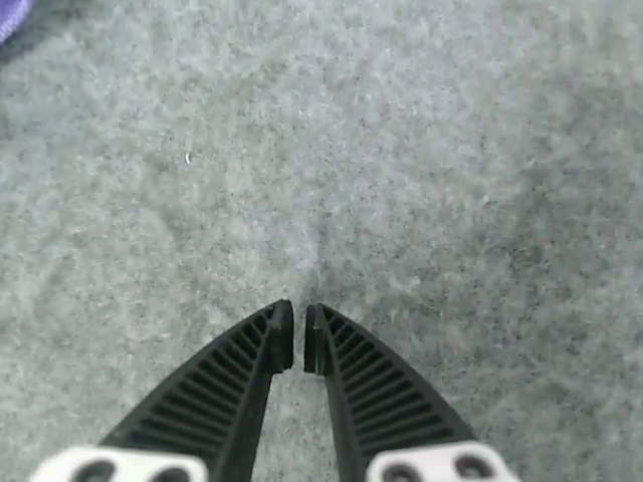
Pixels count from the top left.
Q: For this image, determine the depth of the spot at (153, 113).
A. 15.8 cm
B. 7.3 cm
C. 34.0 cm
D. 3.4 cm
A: A. 15.8 cm
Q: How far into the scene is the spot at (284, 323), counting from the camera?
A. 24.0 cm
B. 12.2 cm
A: B. 12.2 cm
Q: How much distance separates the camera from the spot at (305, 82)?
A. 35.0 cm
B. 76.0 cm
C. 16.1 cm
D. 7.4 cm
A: C. 16.1 cm
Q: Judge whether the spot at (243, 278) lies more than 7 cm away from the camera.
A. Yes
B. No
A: A. Yes
